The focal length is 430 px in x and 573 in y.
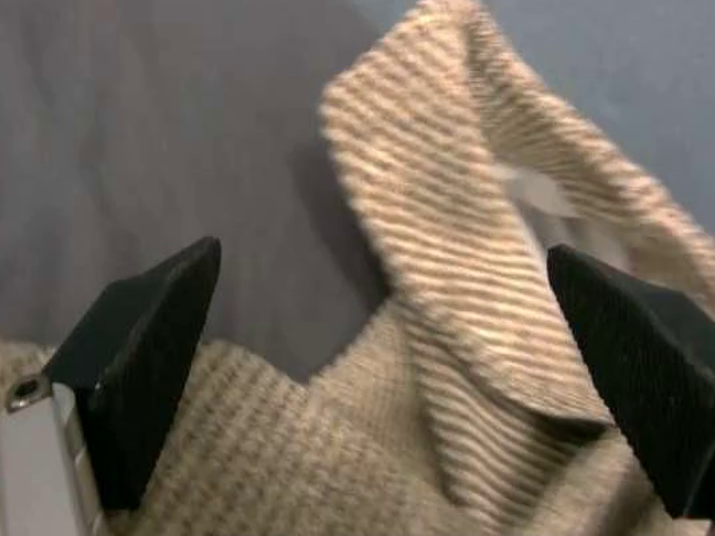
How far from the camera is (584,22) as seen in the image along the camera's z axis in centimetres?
30.8

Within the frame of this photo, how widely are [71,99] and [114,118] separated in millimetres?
14

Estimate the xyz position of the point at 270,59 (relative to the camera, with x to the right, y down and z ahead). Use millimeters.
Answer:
(-44, -79, 217)

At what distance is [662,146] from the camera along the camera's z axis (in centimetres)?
35.7

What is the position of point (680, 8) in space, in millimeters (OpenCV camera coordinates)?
(219, -132, 293)

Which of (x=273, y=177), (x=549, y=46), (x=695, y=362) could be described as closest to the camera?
(x=695, y=362)

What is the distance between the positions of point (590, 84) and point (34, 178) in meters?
0.358

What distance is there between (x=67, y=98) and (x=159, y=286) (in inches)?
3.89

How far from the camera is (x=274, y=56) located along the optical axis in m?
0.220

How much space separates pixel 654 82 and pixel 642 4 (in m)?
0.052

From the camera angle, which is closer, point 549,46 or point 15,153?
point 15,153

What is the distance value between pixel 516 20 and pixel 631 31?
0.259ft

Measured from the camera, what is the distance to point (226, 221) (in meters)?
0.173

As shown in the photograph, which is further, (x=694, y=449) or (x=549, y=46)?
(x=549, y=46)

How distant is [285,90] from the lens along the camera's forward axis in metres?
0.215

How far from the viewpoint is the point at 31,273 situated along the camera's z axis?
13.3 centimetres

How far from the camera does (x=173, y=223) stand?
0.160 metres

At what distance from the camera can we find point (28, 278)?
0.132 metres

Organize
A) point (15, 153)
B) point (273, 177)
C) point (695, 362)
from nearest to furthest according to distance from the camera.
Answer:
point (695, 362), point (15, 153), point (273, 177)

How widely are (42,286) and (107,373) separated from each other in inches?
3.22

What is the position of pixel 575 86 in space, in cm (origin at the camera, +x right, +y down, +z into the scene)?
(17.1, -10.7, 34.0)

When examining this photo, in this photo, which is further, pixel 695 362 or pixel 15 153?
pixel 15 153

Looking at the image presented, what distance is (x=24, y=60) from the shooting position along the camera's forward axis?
15.0 cm
